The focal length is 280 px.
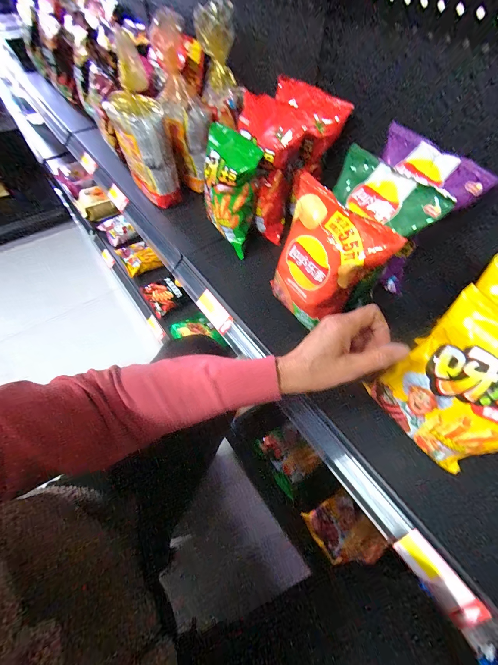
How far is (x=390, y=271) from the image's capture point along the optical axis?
48.8 cm

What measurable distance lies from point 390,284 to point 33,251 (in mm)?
1345

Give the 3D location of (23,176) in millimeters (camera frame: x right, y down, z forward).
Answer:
(-945, -656, 1169)

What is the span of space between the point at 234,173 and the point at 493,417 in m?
0.476

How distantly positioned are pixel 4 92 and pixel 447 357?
232.9cm

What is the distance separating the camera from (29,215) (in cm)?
122.1

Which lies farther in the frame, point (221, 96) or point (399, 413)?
point (221, 96)

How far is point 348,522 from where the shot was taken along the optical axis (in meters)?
0.545

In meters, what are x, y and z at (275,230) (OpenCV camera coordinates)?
(0.055, -0.212, 0.583)

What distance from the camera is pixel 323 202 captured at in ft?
1.213

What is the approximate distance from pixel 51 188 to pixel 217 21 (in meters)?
0.991

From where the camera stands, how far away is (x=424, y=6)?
355 mm

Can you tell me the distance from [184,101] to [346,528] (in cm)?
92.2

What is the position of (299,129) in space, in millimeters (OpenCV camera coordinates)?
(81, -324, 445)

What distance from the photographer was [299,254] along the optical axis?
41.0cm

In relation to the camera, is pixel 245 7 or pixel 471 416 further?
pixel 245 7

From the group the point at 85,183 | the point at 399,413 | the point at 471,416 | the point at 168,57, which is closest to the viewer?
the point at 471,416

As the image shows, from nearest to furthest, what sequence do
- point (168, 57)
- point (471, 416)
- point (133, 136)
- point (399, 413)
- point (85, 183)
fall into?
point (471, 416) → point (399, 413) → point (133, 136) → point (168, 57) → point (85, 183)

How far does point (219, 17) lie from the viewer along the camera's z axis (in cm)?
54.5

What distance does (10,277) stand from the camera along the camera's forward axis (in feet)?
3.764

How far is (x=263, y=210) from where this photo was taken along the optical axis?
0.546 meters

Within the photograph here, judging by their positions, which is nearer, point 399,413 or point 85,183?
point 399,413

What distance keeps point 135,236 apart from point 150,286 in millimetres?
284
